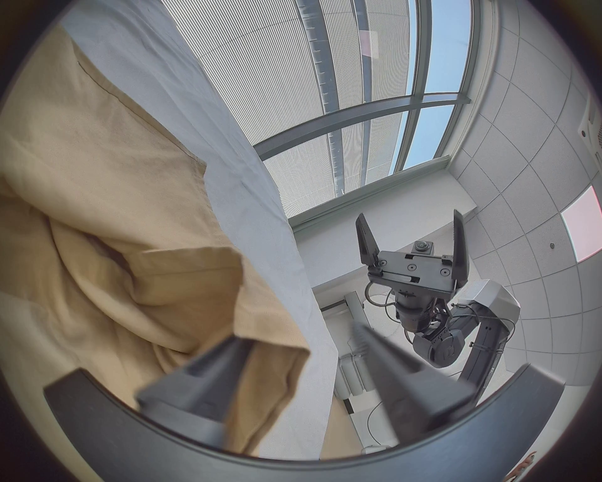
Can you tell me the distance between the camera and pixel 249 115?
3.123ft

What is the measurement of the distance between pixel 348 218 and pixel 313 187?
641 mm

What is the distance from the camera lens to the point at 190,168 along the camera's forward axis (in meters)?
0.233

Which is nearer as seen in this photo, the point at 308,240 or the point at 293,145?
the point at 293,145

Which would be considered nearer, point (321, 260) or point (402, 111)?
point (402, 111)

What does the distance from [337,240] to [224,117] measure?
5.618ft

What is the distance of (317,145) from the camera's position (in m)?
1.280

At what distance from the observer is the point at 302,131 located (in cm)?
113.7

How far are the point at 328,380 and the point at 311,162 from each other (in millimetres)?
1551

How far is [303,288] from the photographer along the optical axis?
0.753m

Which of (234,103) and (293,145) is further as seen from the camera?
(293,145)

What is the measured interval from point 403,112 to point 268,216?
1.774 metres

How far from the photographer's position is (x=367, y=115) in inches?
42.58

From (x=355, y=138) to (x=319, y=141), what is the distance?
37.6cm

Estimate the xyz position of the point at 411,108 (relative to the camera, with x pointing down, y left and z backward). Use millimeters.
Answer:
(-1259, -1048, -1071)

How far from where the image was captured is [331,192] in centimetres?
189.3

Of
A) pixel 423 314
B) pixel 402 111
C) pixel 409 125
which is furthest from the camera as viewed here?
pixel 409 125

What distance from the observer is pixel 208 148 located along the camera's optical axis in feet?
1.078

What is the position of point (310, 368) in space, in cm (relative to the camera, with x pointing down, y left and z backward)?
(34.2, -2.6, -36.9)

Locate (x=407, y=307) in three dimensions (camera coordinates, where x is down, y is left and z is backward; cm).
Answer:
(8.8, -14.1, -18.2)

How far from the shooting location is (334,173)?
1639 millimetres

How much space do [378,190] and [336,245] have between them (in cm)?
92.2

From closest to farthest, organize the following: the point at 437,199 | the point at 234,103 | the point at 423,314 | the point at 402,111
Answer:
the point at 423,314, the point at 234,103, the point at 402,111, the point at 437,199
